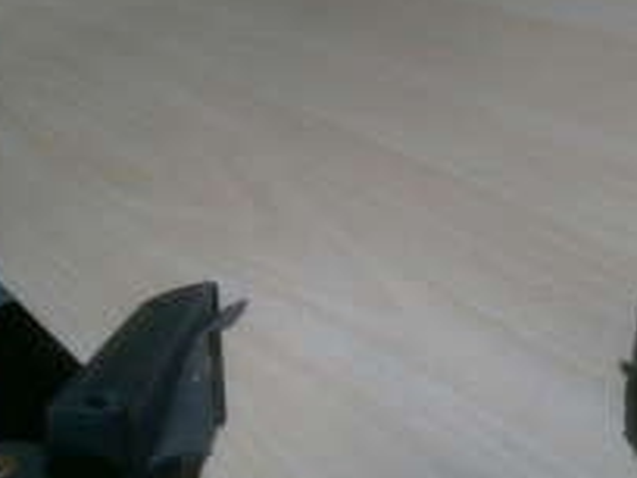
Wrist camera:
From the camera, how far is the spot at pixel (176, 370)? Answer in a sentence.
The camera sees the spot at pixel (176, 370) at a depth of 8 cm.
The spot at pixel (201, 335) — depth? Answer in a sentence.
The distance between the lens and the spot at pixel (201, 335) is 9 cm.
is the camera less than 12 cm away from the spot at pixel (154, 317)
Yes
Which is farther out, the spot at pixel (373, 417) or the spot at pixel (479, 148)? Answer in a sentence.
Of the spot at pixel (373, 417) and the spot at pixel (479, 148), the one farther from the camera is the spot at pixel (479, 148).
In this picture, how far from the camera is the spot at pixel (45, 179)? Answer in a sentence.
From the viewpoint of this photo, the spot at pixel (45, 179) is 26 cm away.
the depth at the spot at pixel (438, 373)? Answer in a sentence.
The spot at pixel (438, 373) is at a depth of 16 cm.
